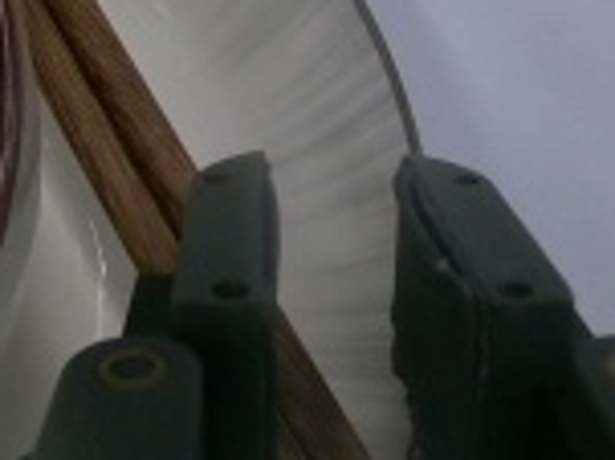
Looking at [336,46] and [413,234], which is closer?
[413,234]

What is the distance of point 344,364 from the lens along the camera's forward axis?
124mm

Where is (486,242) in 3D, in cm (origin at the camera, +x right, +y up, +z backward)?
(1.6, -0.1, -8.3)

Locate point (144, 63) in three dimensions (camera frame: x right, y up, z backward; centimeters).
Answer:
(-2.7, 2.8, -14.6)

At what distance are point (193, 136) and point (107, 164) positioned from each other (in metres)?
0.05

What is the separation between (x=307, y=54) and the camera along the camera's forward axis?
13.8 centimetres

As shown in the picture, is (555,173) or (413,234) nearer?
(413,234)

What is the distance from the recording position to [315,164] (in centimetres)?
14.0

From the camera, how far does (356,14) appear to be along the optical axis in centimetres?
13.4

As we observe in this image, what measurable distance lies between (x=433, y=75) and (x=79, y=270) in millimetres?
74

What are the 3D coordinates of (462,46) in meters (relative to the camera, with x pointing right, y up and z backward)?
(0.029, 0.035, -0.168)

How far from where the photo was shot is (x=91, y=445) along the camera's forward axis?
6.1 centimetres

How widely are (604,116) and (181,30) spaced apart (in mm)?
81

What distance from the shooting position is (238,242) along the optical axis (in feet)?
0.27

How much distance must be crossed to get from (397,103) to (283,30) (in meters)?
0.02

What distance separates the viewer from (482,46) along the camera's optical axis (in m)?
0.17

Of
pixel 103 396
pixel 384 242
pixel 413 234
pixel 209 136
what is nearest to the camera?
pixel 103 396

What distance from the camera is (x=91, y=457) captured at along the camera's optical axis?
0.197ft

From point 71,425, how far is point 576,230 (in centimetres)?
12.1

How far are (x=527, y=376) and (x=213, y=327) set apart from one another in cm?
2.6

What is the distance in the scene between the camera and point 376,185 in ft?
0.44

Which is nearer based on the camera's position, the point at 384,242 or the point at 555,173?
the point at 384,242

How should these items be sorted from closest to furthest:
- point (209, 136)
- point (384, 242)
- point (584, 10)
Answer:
point (384, 242)
point (209, 136)
point (584, 10)
